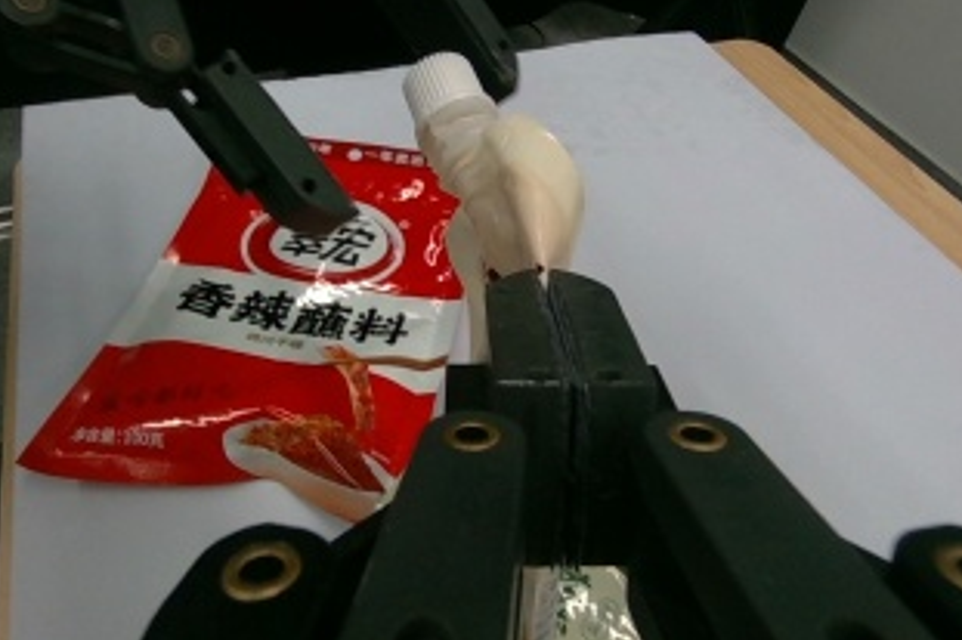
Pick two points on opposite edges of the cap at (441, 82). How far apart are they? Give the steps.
Actual span ≈ 1.8 cm
Edges: (405, 96), (471, 71)
Apparent span = √((471 - 405)² + (96 - 71)²) = 71 px
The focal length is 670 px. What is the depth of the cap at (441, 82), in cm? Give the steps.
Distance = focal length · actual span / apparent span = 670 · 1.8 / 71 = 17.0 cm
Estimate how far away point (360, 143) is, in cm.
40.0
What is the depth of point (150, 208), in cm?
37.0
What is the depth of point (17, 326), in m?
0.313
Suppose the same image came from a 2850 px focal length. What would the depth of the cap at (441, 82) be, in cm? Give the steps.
Distance = focal length · actual span / apparent span = 2850 · 1.8 / 71 = 72.3 cm
